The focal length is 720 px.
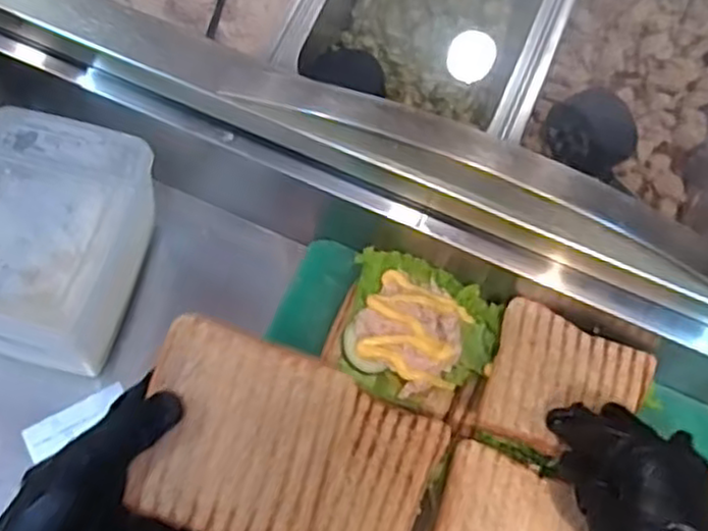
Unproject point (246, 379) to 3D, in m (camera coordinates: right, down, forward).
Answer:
(-0.057, 0.060, 0.371)

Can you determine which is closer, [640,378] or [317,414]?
[317,414]

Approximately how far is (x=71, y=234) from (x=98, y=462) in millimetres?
184

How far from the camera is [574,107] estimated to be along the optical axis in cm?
63.1

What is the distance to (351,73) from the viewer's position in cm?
54.7

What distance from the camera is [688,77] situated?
636mm

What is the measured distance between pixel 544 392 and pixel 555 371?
19 millimetres

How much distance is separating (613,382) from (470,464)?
11.6 centimetres

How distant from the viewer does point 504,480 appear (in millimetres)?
464

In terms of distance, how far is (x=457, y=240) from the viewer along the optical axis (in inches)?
21.41

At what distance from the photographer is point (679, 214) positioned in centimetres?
58.0

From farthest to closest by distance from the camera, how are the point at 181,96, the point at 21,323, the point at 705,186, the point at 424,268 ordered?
the point at 705,186
the point at 424,268
the point at 181,96
the point at 21,323

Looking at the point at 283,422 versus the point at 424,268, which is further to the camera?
the point at 424,268

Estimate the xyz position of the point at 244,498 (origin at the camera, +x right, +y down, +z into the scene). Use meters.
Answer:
(-0.054, 0.115, 0.350)

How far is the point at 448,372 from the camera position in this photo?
0.519 m

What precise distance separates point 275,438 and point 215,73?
265 mm

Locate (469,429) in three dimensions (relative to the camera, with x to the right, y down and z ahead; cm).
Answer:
(7.8, 11.4, 50.9)

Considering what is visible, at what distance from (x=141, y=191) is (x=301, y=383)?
0.210 meters

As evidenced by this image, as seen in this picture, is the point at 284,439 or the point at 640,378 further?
the point at 640,378

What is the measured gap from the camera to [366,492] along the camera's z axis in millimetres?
452

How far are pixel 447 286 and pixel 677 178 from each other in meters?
0.212

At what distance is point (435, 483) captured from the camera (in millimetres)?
479

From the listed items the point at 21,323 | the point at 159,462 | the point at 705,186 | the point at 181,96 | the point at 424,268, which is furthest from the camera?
the point at 705,186
